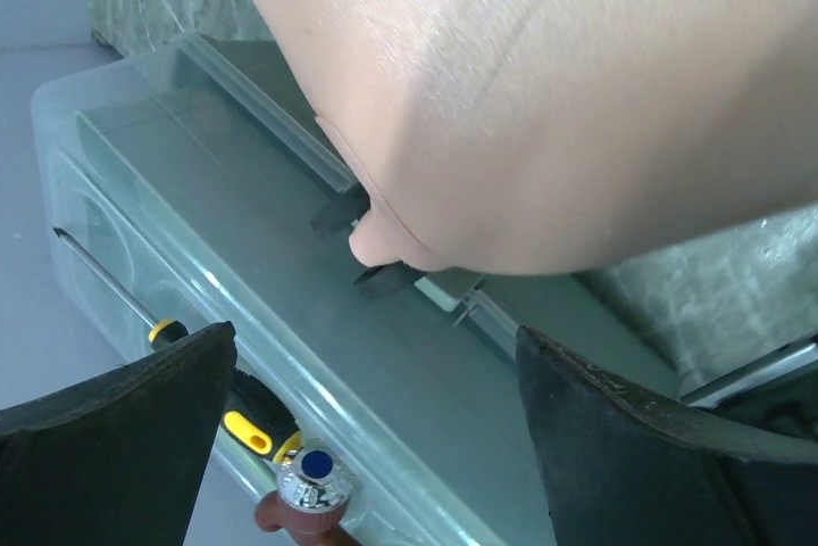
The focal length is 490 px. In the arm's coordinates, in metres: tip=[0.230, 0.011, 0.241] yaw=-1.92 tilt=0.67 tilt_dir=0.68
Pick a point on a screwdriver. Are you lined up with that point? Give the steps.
Screwdriver: at (258, 423)
Where the gripper would land if lowered straight down: (433, 281)
Gap right in the image ≈ -0.082 m
Gap up in the image ≈ -0.102 m
Image right, in the arm's axes = (cos(yaw), sin(yaw)) = (cos(-1.92), sin(-1.92)) = (-0.342, -0.940)
Image up, in the arm's axes = (-sin(yaw), cos(yaw)) = (0.940, -0.342)
Move = gap right * image right + gap up * image up = -0.082 * (-0.342, -0.940) + (-0.102) * (0.940, -0.342) = (-0.068, 0.112) m
New position = tip + move = (0.230, 0.011) + (-0.068, 0.112) = (0.162, 0.123) m
Distance to move = sqrt((-0.068)^2 + 0.112^2) = 0.131 m
Lined up (within 0.02 m)? 0.131 >= 0.02, so no
